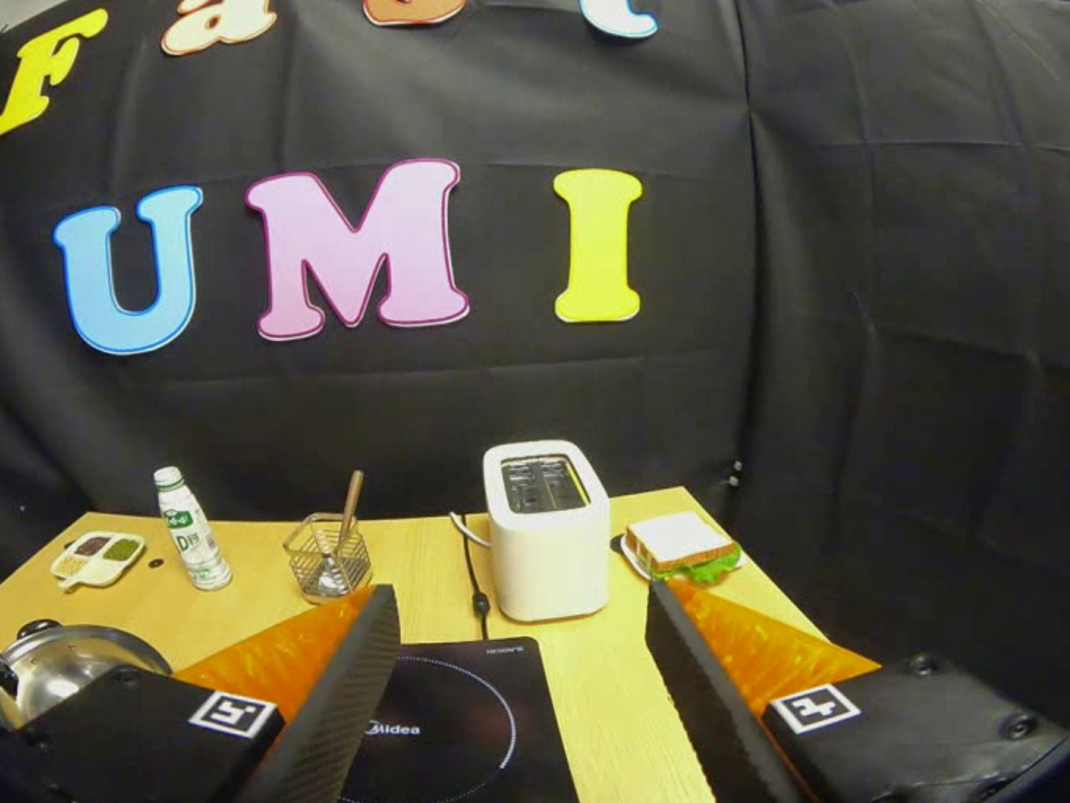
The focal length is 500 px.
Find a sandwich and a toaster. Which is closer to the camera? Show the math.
Sandwich: pixel (684, 547), depth ≈ 53.6 cm
Toaster: pixel (545, 527), depth ≈ 46.1 cm
Depths: 46.1 < 53.6
Closer: toaster
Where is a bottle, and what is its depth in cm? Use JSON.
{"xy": [189, 527], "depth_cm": 52.2}
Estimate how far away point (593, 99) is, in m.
0.822
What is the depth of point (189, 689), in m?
0.062
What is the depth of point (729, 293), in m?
0.947
